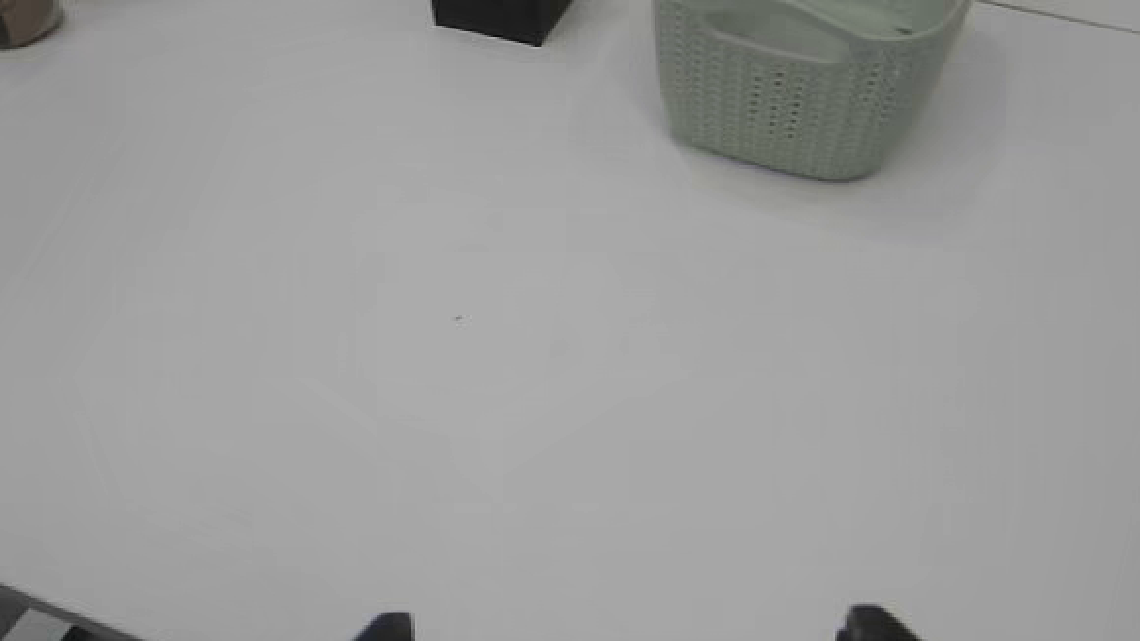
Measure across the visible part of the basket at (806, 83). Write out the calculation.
Actual size ≈ 13.6 cm
Opposite edges: (661, 91), (930, 91)
Size in the image = 930 - 661 = 269 px
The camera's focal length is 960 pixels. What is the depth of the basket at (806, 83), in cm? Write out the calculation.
Distance from the camera = focal length · actual size / size in the image = 960 · 13.6 / 269 = 48.5 cm
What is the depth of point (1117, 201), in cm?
51.0
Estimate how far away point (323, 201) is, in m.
0.502
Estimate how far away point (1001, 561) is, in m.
0.380
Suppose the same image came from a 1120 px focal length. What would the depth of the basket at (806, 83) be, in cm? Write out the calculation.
Distance from the camera = focal length · actual size / size in the image = 1120 · 13.6 / 269 = 56.6 cm
